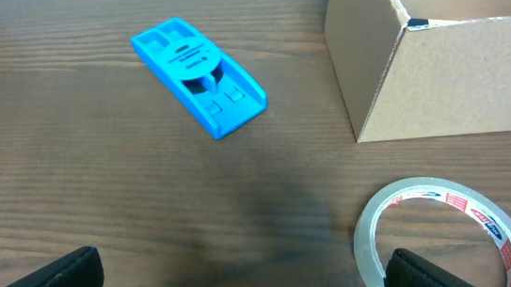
Compute the distance along the gripper's forward axis from the finger tips to the cardboard at (x=439, y=79).
~107 millimeters
am I lined up on the cardboard at (x=439, y=79) to within 50 millimeters
Reply YES or NO.
NO
